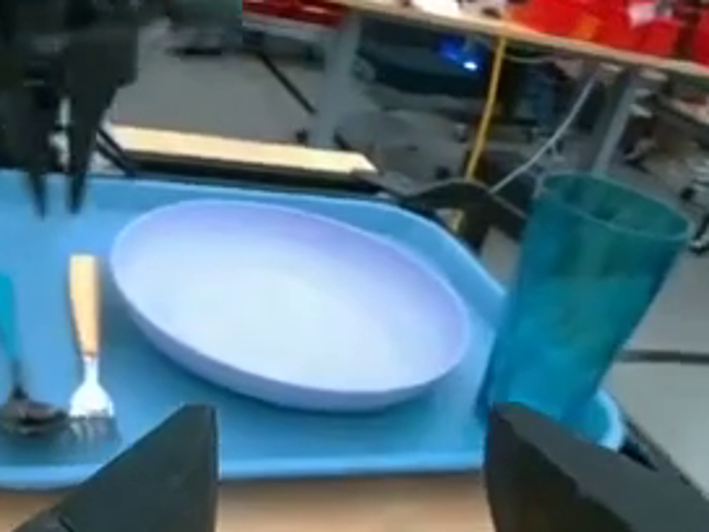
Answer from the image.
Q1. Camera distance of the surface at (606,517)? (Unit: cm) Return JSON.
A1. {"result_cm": 7.5}

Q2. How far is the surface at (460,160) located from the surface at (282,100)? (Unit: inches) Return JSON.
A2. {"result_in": 32.1}

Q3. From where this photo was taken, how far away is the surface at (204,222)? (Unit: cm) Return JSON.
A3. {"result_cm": 62.6}

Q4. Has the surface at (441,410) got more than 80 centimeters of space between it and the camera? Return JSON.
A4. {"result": false}

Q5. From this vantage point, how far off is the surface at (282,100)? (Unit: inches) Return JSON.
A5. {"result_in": 145.6}

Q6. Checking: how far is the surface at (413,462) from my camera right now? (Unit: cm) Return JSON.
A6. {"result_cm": 45.5}

